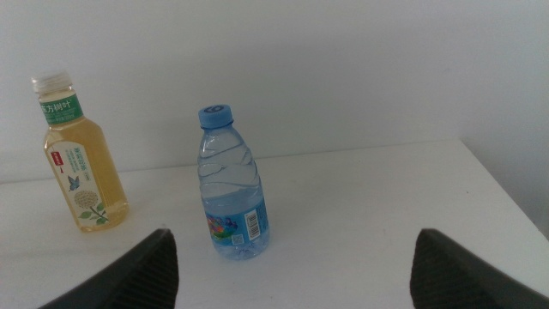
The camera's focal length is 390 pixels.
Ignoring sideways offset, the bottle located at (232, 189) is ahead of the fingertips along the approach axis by 247 mm.
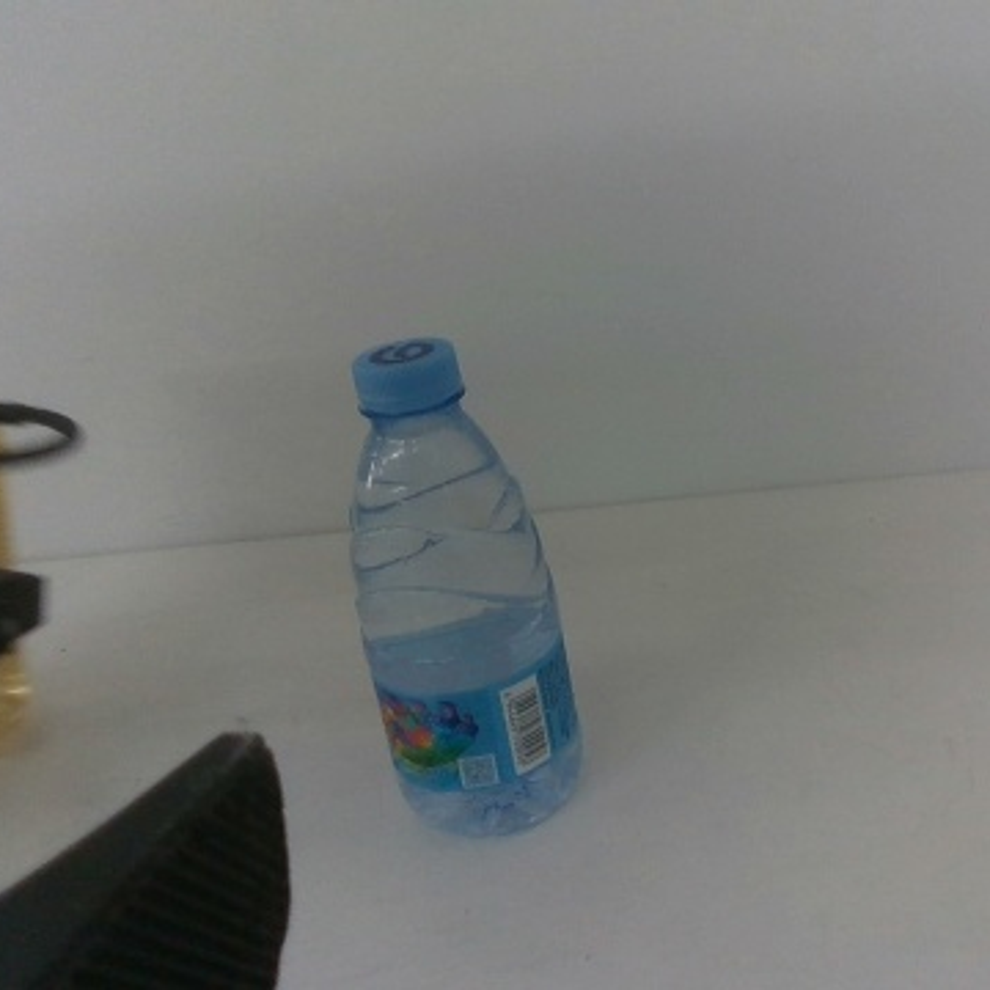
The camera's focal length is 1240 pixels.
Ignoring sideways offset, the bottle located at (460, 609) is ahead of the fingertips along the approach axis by 247 mm.
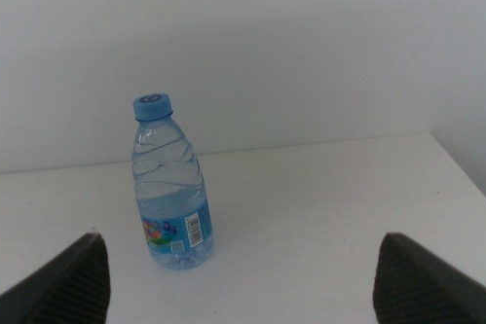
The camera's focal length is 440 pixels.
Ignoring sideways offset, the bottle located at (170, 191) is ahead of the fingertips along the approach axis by 247 mm.
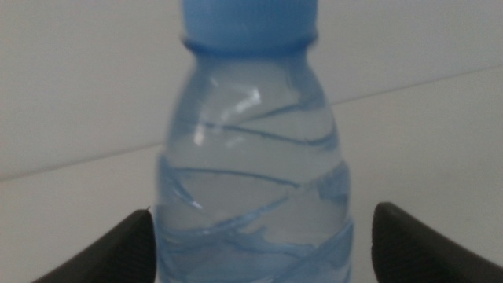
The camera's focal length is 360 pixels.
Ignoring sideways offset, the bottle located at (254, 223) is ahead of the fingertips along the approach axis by 108 mm.
